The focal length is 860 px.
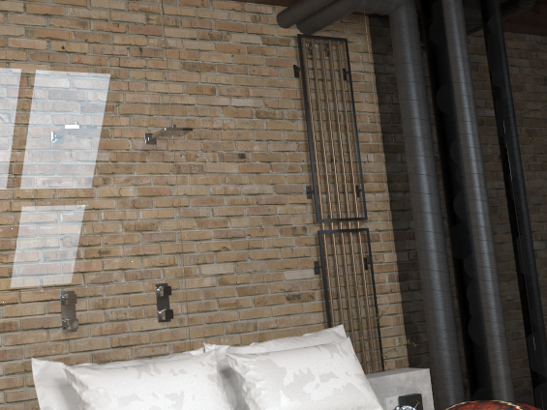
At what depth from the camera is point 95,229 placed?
430cm

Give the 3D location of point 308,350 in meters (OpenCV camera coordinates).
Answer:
(0.17, 0.72, 4.27)

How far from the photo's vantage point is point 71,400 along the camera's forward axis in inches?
147

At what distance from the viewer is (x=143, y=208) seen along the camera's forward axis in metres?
4.45

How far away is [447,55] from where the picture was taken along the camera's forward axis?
607cm

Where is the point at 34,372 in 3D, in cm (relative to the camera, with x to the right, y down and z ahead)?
(-106, 74, 383)

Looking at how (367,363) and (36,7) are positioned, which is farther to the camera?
(367,363)

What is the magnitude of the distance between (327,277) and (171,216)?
1.03 m

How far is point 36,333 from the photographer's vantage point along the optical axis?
408cm

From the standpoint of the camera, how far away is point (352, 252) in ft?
16.8

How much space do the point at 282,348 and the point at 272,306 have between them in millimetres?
442

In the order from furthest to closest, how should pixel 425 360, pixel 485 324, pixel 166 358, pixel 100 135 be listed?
pixel 425 360, pixel 485 324, pixel 100 135, pixel 166 358

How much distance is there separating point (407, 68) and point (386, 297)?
179cm

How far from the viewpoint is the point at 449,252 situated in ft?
20.1

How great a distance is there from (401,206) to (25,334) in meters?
3.35

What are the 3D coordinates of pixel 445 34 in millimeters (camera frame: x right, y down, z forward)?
(1228, -1218, 6083)

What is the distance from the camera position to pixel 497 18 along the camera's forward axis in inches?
223

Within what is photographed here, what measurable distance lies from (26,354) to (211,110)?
1.63 meters

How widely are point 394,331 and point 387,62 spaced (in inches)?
93.4

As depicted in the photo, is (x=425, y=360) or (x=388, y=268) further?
(x=425, y=360)

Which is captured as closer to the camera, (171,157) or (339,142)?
(171,157)

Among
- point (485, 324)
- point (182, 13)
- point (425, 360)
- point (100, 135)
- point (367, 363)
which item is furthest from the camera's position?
point (425, 360)

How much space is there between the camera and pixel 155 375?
378 cm
